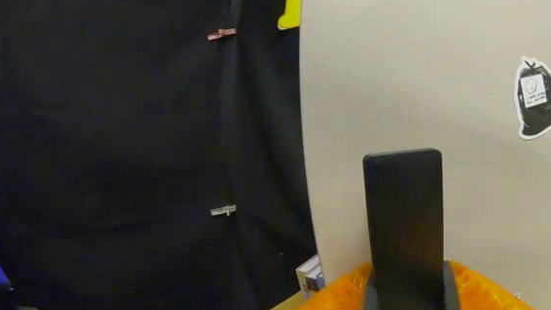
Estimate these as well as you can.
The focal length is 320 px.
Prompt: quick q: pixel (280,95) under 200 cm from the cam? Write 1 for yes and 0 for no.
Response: 1

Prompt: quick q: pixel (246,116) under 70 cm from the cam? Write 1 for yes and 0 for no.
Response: 0

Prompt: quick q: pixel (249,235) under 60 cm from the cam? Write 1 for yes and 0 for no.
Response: 0

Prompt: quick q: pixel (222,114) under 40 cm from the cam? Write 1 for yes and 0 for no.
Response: 0

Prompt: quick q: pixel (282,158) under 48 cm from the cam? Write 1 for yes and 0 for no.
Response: 0

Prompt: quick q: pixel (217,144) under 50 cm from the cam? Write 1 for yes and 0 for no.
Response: 0

